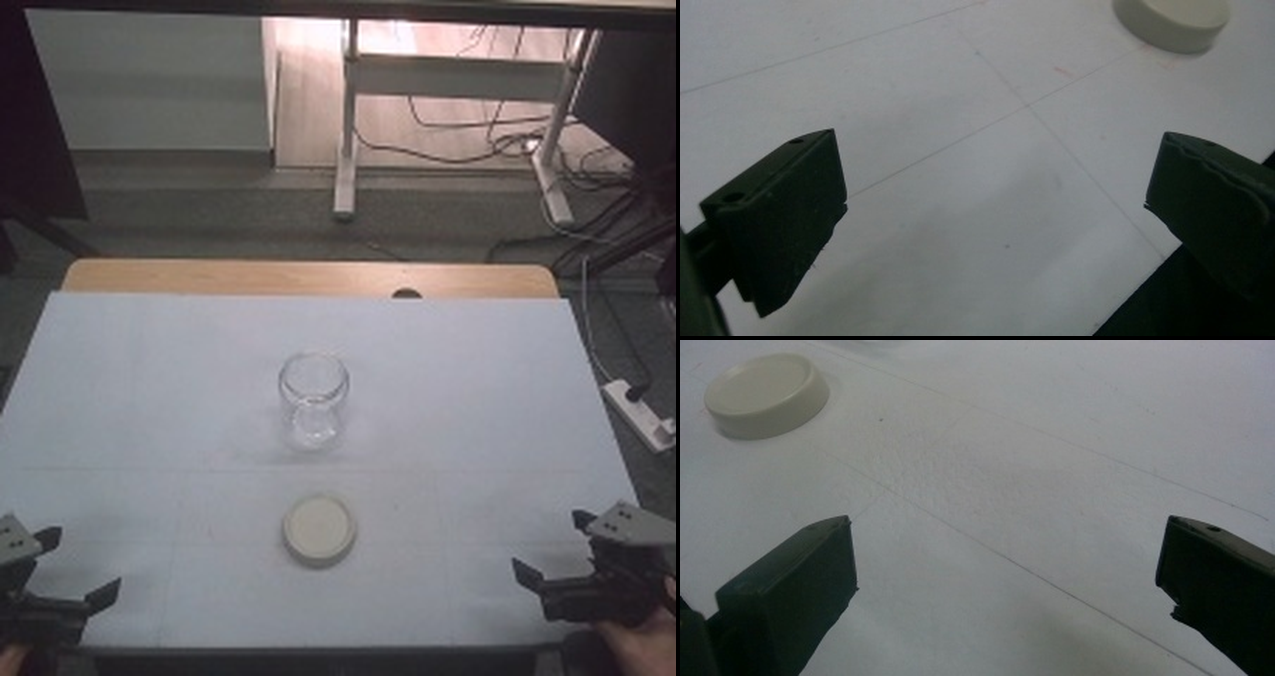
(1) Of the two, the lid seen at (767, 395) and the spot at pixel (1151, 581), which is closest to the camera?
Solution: spot at pixel (1151, 581)
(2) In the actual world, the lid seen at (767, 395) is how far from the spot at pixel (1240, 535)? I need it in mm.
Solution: 309
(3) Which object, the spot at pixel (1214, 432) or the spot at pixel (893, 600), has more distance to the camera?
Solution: spot at pixel (1214, 432)
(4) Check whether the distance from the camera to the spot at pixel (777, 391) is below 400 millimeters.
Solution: Yes
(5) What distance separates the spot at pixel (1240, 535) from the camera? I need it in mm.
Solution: 153
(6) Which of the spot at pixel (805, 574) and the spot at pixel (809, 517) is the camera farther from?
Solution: spot at pixel (809, 517)
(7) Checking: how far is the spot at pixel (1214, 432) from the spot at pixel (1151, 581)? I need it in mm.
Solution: 120
